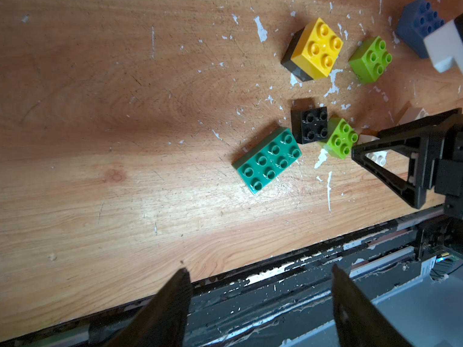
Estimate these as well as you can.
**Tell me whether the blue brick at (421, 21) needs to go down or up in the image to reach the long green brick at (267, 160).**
down

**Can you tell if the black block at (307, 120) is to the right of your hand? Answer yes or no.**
yes

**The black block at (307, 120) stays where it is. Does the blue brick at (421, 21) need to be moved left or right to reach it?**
left

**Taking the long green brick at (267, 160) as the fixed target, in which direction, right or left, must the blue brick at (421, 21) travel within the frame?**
left

